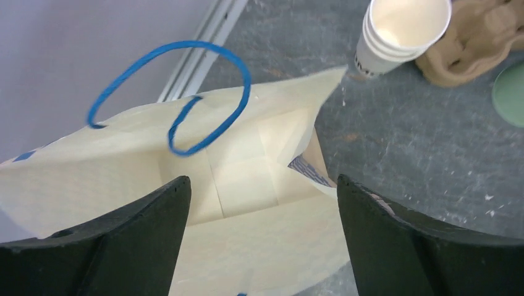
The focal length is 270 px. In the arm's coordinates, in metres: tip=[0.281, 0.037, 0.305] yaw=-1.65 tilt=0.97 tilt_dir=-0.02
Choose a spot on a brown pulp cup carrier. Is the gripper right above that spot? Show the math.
Brown pulp cup carrier: pixel (484, 32)
Going straight down, the gripper lands at: (280, 174)
Offset right in the picture ≈ 0.287 m
Offset up in the picture ≈ 0.196 m
Picture right, in the arm's axes = (cos(yaw), sin(yaw)) = (cos(-1.65), sin(-1.65)) = (-0.079, -0.997)
Picture up, in the arm's axes = (-sin(yaw), cos(yaw)) = (0.997, -0.079)
Move = offset right × picture right + offset up × picture up = 0.287 × (-0.079, -0.997) + 0.196 × (0.997, -0.079) = (0.173, -0.302) m
New position = tip + move = (0.281, 0.037) + (0.173, -0.302) = (0.454, -0.265) m
Distance to move = √(0.173² + (-0.302)²) = 0.348 m
Lined up (within 0.02 m)? 0.348 ≥ 0.02, so no
